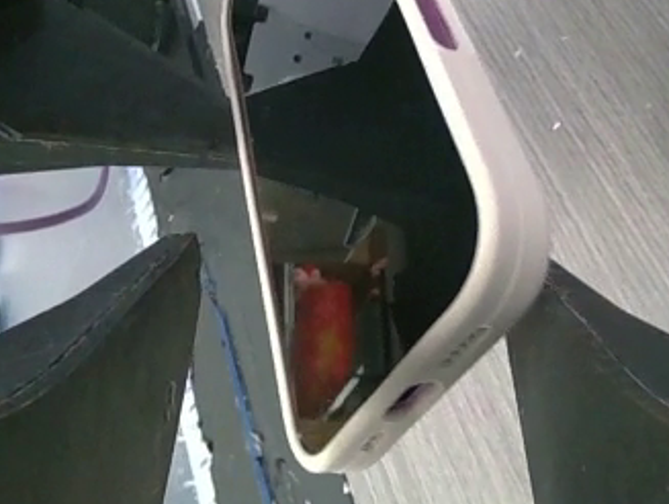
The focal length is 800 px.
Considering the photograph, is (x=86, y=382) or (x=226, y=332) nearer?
(x=86, y=382)

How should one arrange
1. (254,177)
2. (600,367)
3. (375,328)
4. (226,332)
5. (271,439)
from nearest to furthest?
(600,367)
(375,328)
(254,177)
(271,439)
(226,332)

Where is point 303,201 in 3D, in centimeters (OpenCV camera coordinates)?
(-0.6, -1.0, 15.7)

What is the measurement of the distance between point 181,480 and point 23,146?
334 mm

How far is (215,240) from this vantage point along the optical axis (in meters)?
0.46

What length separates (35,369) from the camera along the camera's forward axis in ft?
0.29

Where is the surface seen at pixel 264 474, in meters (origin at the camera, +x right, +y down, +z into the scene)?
(-0.034, 0.109, 0.410)

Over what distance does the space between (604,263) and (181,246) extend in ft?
0.54

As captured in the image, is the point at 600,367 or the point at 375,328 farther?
the point at 375,328

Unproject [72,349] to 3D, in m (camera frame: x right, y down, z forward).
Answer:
(-0.030, 0.011, 0.094)

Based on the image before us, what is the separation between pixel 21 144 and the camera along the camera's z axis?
182mm

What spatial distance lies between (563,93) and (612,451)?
0.681 ft

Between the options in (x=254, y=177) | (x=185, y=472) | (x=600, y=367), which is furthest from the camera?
(x=185, y=472)

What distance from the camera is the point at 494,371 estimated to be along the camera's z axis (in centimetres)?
29.5

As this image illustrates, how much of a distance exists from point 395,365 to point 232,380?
32.7 centimetres

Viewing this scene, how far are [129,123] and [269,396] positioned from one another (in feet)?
0.79

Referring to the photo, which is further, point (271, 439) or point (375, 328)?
point (271, 439)

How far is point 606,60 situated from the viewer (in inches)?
10.23

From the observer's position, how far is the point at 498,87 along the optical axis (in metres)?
0.30

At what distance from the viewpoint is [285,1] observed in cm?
18.1

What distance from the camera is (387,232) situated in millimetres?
127

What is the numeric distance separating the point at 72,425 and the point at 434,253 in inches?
2.07

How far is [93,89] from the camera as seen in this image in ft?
0.65
